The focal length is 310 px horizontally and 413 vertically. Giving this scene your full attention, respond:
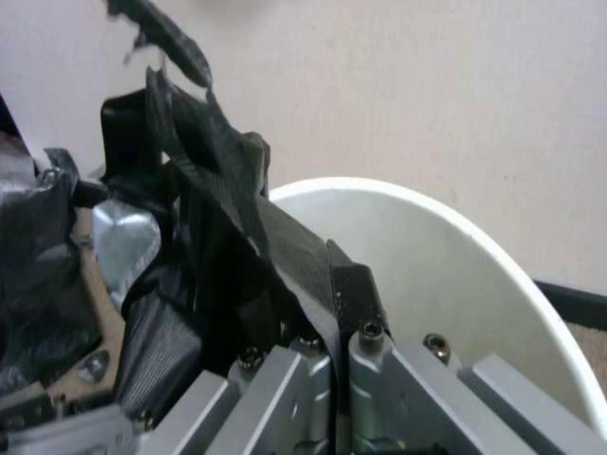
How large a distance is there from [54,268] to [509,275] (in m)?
0.654

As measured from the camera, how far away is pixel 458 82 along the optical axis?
1.318 ft

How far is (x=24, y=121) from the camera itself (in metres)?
0.613

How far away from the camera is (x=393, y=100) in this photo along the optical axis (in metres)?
0.434

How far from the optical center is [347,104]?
1.485ft

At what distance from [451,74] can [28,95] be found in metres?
0.734

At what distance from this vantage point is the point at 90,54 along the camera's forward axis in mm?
502

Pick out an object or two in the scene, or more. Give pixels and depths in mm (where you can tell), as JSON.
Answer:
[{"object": "trash bag", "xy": [209, 254]}, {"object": "trash bin", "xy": [442, 254], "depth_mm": 255}]

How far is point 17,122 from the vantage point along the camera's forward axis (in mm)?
619

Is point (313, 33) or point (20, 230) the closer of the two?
point (313, 33)

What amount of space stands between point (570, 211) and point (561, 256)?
0.236 ft

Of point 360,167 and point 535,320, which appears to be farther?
point 360,167

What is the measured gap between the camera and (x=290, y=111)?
479 mm

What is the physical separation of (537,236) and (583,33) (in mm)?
232

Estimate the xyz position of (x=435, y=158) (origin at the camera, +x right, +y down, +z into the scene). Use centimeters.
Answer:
(20.1, -8.2, 46.3)

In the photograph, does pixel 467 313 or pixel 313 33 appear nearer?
pixel 467 313

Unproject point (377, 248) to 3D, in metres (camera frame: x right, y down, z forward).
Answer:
(0.071, 0.013, 0.294)

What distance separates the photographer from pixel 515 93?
39.3 cm
